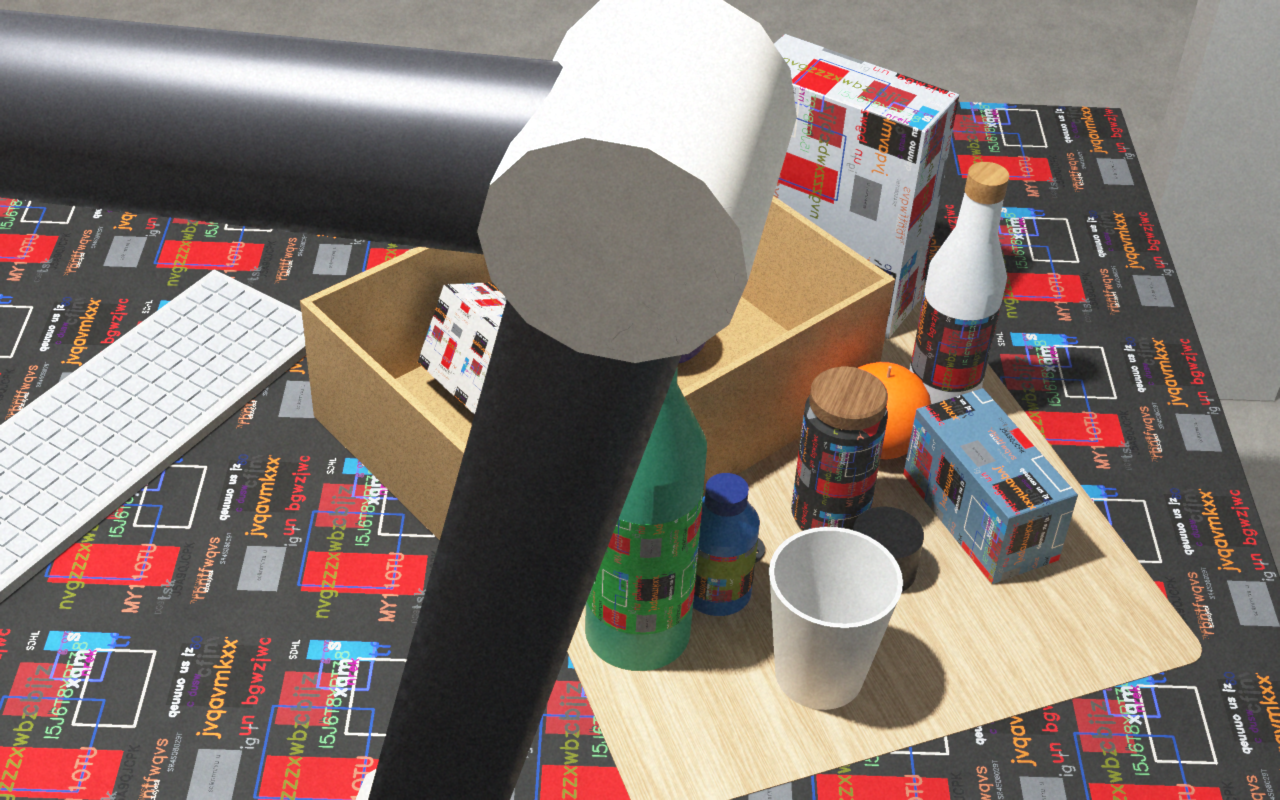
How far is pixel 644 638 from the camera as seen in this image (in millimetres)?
1208

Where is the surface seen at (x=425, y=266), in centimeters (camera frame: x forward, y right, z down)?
(139.1, -17.0, -10.6)

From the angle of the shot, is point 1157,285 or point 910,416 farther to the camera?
point 1157,285

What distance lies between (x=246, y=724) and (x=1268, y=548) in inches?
30.38

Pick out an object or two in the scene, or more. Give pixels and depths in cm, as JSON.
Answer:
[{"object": "box", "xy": [989, 485], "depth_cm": 127.9}, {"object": "bottle", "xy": [964, 292], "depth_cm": 133.4}]

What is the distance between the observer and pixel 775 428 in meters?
1.380

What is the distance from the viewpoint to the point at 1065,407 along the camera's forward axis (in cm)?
145.4

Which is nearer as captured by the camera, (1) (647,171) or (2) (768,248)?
(1) (647,171)

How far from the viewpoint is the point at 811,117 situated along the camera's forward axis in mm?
1414

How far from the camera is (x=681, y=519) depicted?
3.735ft

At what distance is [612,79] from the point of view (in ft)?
1.890

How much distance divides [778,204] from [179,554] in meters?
0.551

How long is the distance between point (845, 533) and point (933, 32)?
2.597 m

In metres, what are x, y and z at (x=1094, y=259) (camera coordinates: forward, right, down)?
(1.603, 0.415, -0.128)

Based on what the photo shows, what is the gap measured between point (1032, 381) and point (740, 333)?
24.9 cm

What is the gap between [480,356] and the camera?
136.5cm

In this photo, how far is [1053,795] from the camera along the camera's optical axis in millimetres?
1171

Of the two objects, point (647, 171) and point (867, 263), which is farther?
point (867, 263)
